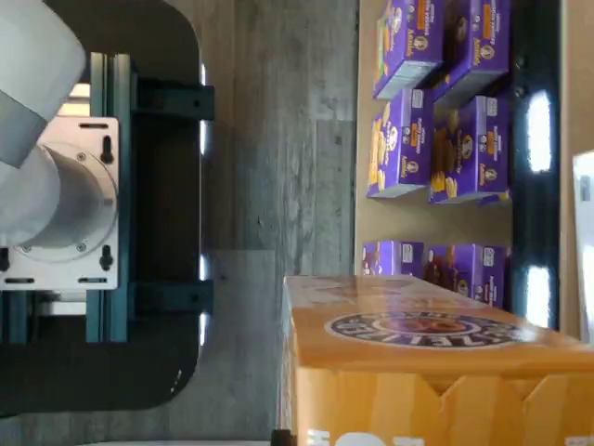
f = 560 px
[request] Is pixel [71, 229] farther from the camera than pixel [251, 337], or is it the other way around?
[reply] pixel [251, 337]
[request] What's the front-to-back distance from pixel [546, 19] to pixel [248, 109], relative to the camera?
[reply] 69.0 cm
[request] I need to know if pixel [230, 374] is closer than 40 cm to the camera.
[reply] no
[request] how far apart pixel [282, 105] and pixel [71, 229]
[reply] 58.1 cm
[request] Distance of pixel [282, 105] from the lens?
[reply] 106.4 cm
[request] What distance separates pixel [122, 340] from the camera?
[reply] 63.4 cm
